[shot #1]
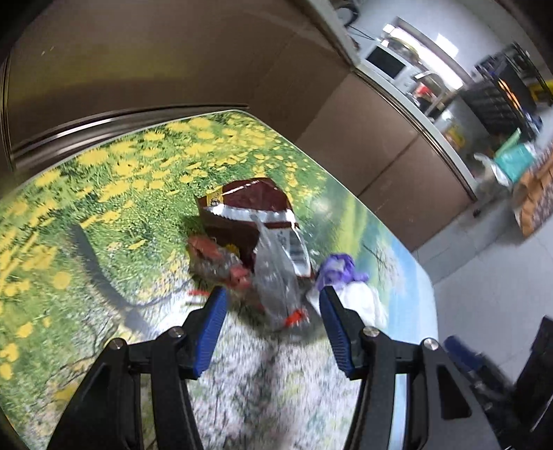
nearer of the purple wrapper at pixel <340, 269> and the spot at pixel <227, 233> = The spot at pixel <227, 233>
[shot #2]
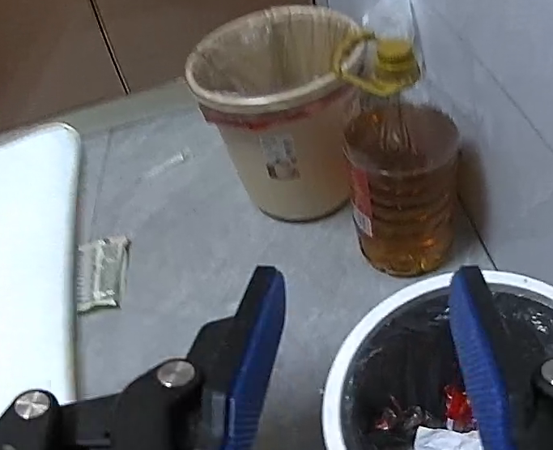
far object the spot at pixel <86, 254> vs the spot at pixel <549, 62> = The spot at pixel <86, 254>
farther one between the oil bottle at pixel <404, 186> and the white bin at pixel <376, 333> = The oil bottle
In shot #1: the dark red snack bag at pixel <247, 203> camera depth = 17.6 centimetres
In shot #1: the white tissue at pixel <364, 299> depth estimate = 19.9 centimetres
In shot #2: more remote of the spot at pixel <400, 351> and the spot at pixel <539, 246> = The spot at pixel <539, 246>
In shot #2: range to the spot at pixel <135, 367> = 73.8 centimetres
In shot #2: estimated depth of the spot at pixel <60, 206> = 28.6 centimetres
